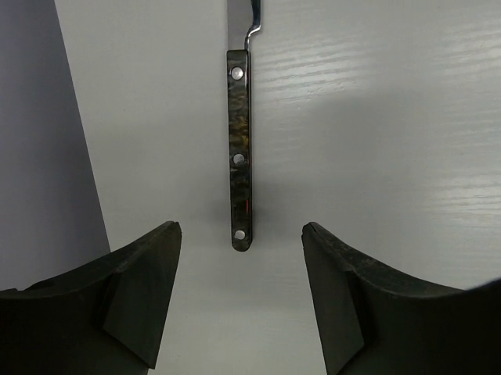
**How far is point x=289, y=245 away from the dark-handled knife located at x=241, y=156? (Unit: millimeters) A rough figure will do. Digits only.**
61

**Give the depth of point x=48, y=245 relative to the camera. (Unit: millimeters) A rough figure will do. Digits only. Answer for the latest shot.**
213

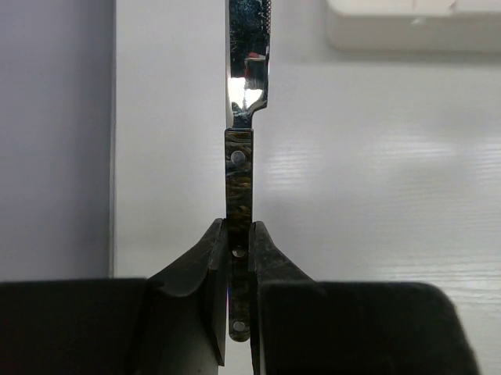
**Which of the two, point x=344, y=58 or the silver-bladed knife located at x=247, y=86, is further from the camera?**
point x=344, y=58

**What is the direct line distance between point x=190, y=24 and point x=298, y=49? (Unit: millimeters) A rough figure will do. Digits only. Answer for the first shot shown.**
60

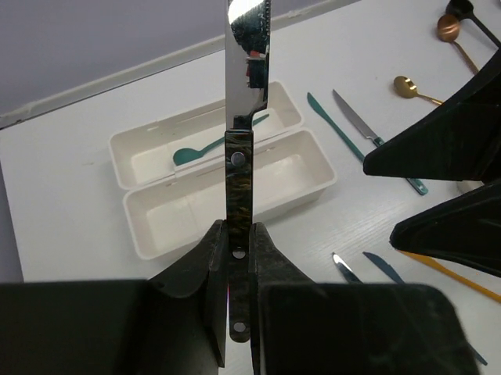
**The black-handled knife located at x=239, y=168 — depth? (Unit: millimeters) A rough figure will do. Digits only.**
134

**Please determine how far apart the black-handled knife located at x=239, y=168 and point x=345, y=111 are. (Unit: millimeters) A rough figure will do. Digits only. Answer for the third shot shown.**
438

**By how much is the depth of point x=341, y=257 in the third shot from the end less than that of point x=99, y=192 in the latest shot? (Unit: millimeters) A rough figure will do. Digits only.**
365

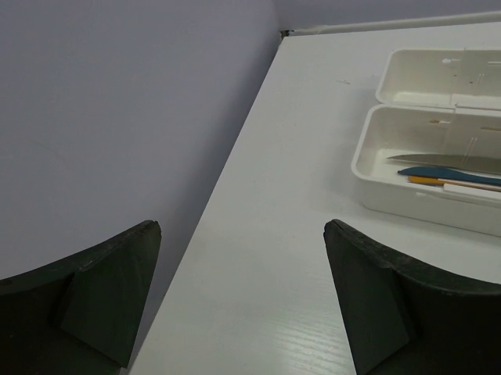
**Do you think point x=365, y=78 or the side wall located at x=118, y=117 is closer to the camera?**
side wall located at x=118, y=117

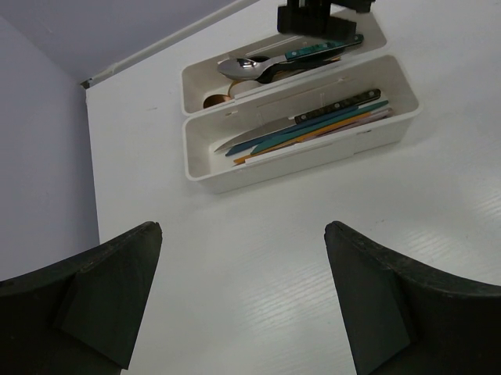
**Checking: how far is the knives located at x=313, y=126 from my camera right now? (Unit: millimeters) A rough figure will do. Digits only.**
410

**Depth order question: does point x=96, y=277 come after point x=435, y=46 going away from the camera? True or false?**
false

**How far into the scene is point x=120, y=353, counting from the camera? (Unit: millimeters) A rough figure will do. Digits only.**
106

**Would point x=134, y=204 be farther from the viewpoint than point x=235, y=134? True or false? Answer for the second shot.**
true

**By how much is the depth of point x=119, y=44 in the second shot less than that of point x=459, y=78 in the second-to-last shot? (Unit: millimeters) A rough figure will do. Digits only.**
106

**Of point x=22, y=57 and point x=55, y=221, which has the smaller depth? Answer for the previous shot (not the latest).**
point x=22, y=57

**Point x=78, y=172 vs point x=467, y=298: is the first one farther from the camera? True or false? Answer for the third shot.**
true

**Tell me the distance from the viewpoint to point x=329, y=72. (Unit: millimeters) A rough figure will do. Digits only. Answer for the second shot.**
233

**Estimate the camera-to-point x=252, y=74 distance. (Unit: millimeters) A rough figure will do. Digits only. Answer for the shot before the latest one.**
519

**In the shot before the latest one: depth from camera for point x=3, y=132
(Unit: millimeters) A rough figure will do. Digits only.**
207

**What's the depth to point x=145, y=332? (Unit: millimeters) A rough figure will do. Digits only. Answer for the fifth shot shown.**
373

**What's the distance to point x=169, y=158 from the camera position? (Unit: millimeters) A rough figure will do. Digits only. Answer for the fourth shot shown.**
365

